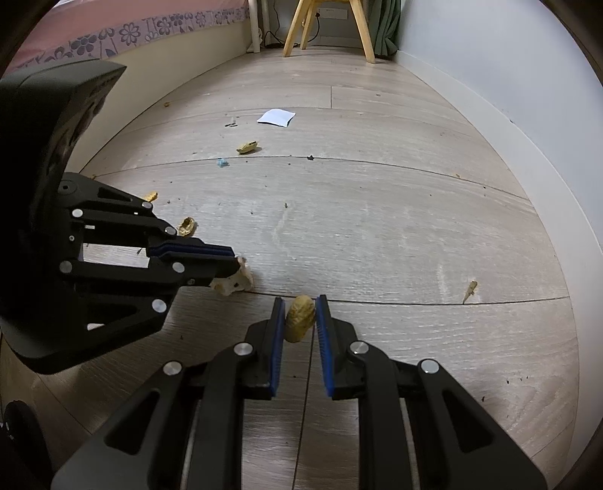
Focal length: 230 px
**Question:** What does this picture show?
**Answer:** A black gripper holds a small tan, peanut-like object over a pale wood-look floor scattered with bits of litter, with pink patterned fabric at the left and wooden legs in the background.

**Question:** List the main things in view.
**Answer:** Black gripper, small tan peanut-like object, floor debris, white paper, pink floral fabric, wooden legs, green fabric, pale wall.

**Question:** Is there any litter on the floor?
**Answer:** Yes, several small bits.

**Question:** Is the distance from the camera to the white paper slip @ (276,117) smaller than the distance from the camera to pixel (359,219)? Return a boolean.
**Answer:** false

